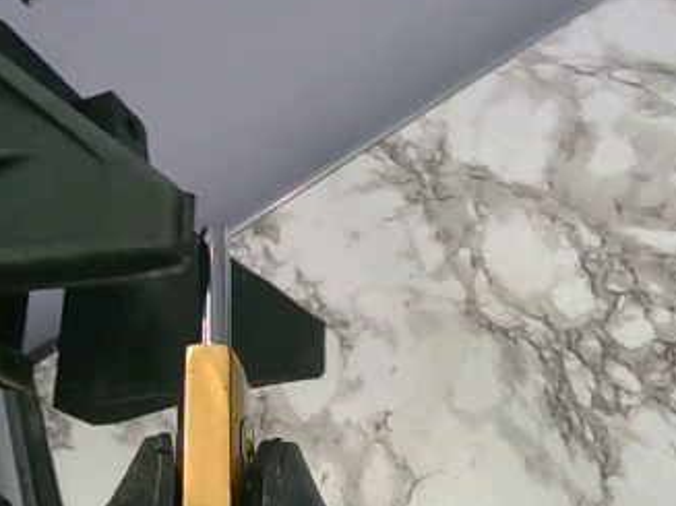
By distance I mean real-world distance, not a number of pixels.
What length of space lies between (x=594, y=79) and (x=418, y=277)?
217mm

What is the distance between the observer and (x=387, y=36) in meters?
0.715

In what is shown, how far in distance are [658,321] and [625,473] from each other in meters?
0.100

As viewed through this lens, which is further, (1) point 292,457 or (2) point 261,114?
(2) point 261,114

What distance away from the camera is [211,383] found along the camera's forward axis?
12.0cm

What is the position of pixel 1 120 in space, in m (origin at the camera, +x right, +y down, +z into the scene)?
(-0.063, -0.025, 0.150)

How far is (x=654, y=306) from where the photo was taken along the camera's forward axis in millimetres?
475

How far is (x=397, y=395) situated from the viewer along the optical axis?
495 mm

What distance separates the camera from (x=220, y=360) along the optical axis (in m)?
0.122

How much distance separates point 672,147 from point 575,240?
9.6cm

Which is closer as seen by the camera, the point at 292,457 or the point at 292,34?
the point at 292,457

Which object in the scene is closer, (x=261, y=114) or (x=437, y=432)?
(x=437, y=432)

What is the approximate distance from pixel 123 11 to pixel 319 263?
0.771 ft

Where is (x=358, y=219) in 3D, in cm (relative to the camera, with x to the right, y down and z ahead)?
(1.5, -2.4, 63.0)

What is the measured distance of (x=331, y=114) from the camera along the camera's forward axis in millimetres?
727

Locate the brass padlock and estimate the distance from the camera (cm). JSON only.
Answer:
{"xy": [209, 412], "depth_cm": 11.7}

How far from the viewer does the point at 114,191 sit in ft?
0.447

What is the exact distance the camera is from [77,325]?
8.18 inches
